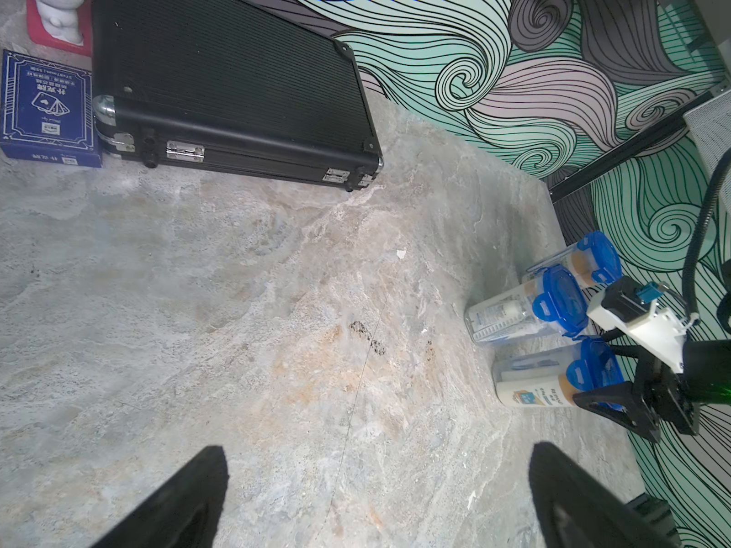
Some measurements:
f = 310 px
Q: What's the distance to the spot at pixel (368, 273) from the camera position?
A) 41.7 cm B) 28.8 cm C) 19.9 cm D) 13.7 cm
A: A)
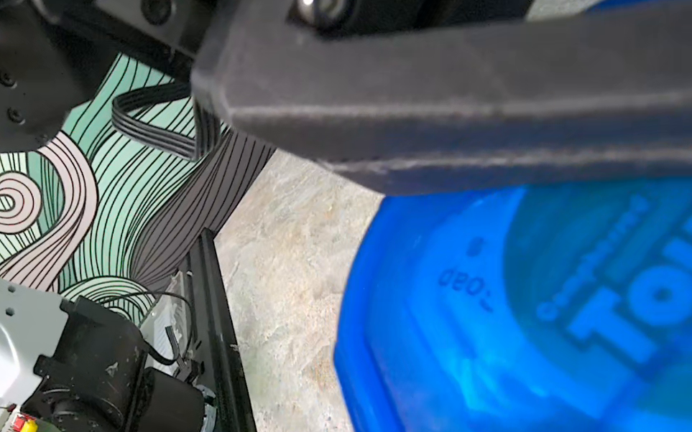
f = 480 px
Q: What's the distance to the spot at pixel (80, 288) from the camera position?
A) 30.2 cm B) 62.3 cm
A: B)
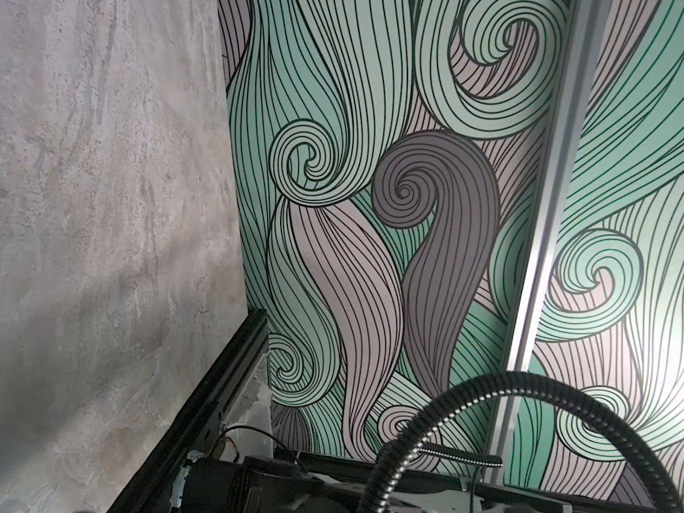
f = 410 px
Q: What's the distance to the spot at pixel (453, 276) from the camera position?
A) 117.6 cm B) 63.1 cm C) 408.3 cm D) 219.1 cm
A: B)
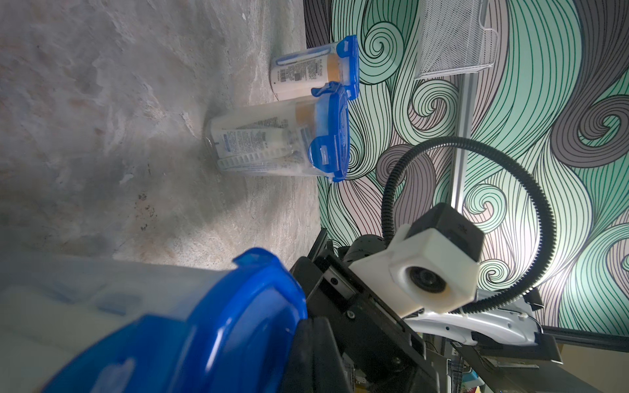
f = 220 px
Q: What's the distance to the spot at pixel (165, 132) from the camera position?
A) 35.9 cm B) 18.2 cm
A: B)
